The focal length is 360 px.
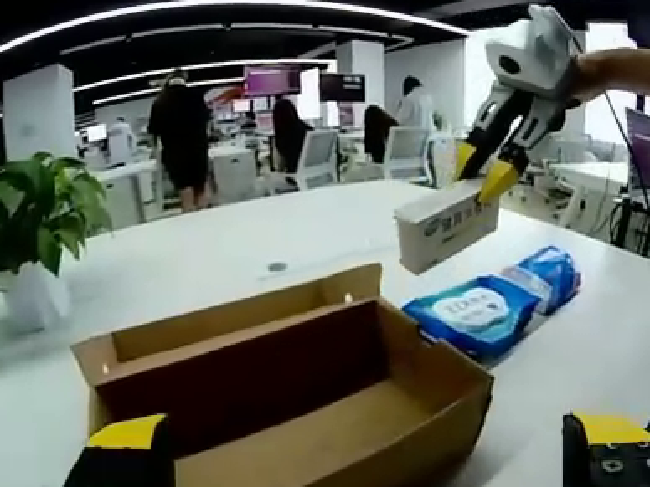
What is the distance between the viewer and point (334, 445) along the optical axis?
0.278 meters

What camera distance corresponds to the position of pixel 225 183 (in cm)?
294.0

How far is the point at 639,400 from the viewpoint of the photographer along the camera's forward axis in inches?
9.64

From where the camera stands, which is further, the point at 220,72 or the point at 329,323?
the point at 220,72

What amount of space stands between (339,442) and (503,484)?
0.492ft

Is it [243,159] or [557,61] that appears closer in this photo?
[557,61]

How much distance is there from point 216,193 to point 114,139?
3025 millimetres

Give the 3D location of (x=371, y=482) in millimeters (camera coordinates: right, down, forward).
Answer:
(25, 151, 187)

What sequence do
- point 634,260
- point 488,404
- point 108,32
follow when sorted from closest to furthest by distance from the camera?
point 488,404 → point 634,260 → point 108,32

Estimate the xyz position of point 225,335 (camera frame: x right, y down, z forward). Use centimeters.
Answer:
(-12.8, 11.4, 42.8)

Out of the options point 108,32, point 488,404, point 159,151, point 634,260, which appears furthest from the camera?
point 108,32

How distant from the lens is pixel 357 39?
238.91 inches

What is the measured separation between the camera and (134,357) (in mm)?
379

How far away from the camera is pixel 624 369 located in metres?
0.297

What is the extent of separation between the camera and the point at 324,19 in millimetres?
5080

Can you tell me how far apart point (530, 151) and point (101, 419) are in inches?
17.19

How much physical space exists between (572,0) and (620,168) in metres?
2.722

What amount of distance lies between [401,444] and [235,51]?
7170 millimetres

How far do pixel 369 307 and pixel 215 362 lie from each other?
0.158 metres

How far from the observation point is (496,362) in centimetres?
36.1

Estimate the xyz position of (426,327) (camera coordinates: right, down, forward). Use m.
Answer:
(0.115, 0.096, 0.387)

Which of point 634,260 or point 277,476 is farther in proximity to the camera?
point 634,260

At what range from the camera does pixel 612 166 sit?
2.220 meters
